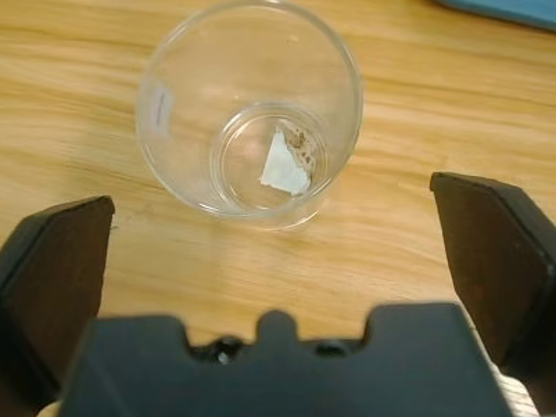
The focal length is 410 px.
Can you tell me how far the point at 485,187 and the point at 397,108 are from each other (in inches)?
4.84

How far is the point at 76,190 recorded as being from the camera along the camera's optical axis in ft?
0.738

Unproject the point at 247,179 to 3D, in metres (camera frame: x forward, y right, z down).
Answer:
(0.214, -0.016, -0.015)

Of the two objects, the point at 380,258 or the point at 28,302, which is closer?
the point at 28,302

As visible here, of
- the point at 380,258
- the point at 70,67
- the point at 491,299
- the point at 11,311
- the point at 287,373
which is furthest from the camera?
the point at 70,67

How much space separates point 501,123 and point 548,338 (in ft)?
0.499

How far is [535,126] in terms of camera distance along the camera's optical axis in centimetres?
20.2

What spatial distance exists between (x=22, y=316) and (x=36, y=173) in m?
0.180

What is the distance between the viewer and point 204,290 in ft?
0.688

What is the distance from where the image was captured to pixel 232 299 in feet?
0.681

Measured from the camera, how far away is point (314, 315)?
20.2 centimetres

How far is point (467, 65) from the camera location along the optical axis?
0.209m

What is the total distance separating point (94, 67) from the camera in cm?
23.3

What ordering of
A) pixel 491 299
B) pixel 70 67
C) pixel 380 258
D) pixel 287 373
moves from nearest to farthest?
1. pixel 287 373
2. pixel 491 299
3. pixel 380 258
4. pixel 70 67

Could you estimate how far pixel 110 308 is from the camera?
21.5 centimetres

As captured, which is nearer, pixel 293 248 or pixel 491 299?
pixel 491 299

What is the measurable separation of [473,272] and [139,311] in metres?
0.169

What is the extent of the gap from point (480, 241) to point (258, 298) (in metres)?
0.128

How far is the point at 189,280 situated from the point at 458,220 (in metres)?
0.143

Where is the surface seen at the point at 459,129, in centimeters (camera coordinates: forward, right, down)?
(20.6, 9.0, -3.9)

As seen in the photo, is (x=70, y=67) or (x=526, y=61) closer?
(x=526, y=61)

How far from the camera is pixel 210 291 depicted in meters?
0.209

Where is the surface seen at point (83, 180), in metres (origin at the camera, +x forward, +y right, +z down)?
(0.225, -0.106, -0.015)
